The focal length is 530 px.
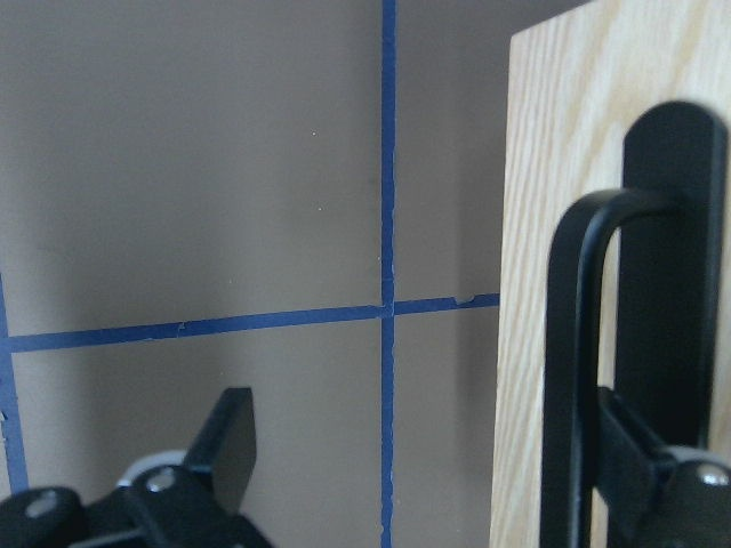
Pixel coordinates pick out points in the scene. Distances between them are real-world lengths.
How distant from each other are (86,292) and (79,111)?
0.345ft

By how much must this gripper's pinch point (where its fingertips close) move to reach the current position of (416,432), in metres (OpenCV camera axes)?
(0.020, 0.084, 0.251)

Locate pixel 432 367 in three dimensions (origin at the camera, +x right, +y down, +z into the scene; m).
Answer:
(0.043, 0.072, 0.404)

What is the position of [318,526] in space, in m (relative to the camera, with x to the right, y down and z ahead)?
(-0.042, 0.189, 0.397)

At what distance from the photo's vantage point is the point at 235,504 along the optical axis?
12.7 centimetres

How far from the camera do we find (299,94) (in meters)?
0.34

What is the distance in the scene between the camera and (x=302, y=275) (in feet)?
1.18

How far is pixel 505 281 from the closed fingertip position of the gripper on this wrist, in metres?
0.09

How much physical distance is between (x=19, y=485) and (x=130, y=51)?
0.884ft

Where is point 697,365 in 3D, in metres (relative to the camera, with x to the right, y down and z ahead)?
(0.087, 0.025, 0.144)

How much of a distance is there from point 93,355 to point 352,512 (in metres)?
0.22

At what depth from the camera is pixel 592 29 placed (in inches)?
7.13

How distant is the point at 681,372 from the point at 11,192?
13.09 inches

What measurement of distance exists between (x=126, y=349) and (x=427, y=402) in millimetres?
216

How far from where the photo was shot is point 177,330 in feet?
1.11

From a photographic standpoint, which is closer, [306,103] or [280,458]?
[306,103]

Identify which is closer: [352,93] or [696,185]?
[696,185]

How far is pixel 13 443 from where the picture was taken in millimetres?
320

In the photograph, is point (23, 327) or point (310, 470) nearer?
point (23, 327)

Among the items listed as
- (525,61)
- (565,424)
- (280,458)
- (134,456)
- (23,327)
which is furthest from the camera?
(280,458)

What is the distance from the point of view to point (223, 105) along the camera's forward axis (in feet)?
1.07

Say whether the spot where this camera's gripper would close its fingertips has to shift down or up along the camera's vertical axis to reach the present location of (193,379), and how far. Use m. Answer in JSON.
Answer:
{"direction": "down", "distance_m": 0.031}

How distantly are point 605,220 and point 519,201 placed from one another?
0.09 metres

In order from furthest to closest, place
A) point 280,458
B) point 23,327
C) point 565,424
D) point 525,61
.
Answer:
point 280,458, point 23,327, point 525,61, point 565,424

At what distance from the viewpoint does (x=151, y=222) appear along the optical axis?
1.062ft

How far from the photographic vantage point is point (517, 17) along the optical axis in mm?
377

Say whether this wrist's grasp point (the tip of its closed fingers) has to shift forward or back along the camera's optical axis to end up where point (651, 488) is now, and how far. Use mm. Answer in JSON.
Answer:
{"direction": "back", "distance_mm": 54}
